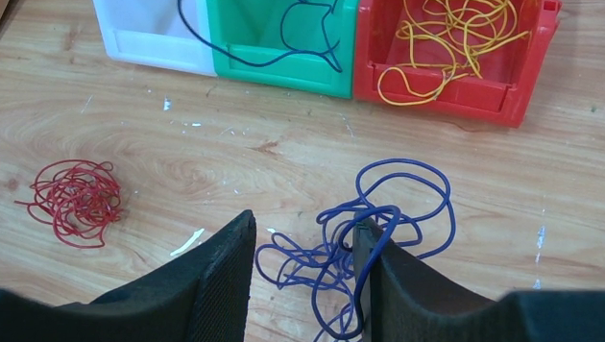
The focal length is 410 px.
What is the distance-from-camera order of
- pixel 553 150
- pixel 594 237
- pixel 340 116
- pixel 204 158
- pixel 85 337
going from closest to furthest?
pixel 85 337, pixel 594 237, pixel 553 150, pixel 340 116, pixel 204 158

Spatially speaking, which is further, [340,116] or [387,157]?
[340,116]

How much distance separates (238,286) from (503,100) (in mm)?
230

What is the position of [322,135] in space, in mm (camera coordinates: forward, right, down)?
(339, 17, -29)

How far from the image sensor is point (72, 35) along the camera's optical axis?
0.466 metres

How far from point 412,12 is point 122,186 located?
0.299 metres

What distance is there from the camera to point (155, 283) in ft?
0.280

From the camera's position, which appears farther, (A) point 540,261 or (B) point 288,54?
(B) point 288,54

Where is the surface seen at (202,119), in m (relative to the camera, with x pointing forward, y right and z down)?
(0.378, -0.090, -0.046)

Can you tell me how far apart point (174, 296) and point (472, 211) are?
0.843 feet

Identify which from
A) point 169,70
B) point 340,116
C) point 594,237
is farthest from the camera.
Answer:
point 169,70

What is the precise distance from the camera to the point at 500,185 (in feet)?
0.942

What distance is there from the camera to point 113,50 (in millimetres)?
388

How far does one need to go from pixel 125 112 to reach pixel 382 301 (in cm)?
38.9

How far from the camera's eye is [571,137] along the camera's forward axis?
0.285 m

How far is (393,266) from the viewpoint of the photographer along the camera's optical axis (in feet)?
0.303

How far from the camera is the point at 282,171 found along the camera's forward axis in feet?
1.109

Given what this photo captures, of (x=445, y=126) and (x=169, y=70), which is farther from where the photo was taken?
(x=169, y=70)

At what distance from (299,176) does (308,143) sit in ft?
0.095

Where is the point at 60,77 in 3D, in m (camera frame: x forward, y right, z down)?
(0.448, -0.257, -0.100)

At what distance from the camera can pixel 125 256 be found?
1.151ft

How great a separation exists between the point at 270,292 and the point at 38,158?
27.9 centimetres

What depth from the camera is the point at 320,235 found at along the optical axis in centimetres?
31.1
